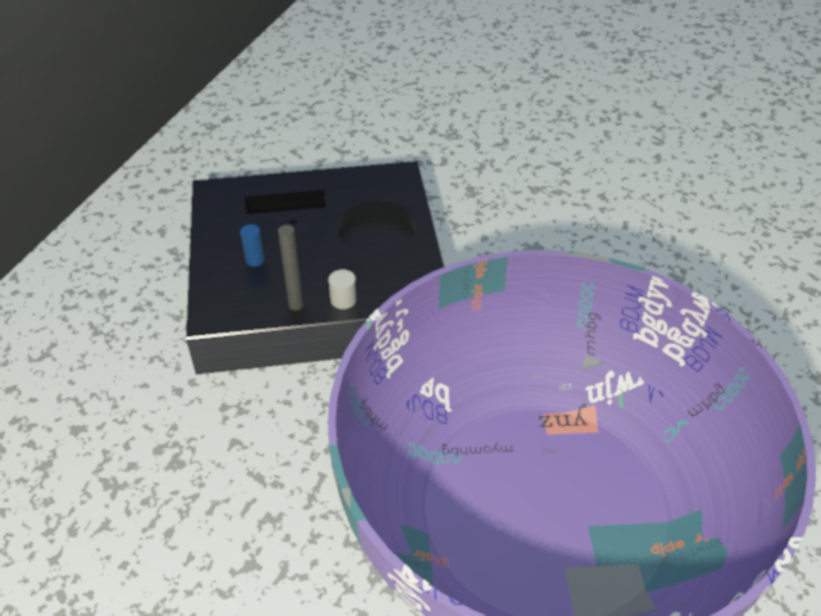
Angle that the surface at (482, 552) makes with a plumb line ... 90 deg
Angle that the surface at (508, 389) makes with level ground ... 38 deg
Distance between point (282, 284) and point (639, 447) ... 23cm
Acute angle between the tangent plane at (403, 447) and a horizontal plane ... 46 deg
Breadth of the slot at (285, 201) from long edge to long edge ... 2cm
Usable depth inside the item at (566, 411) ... 8cm
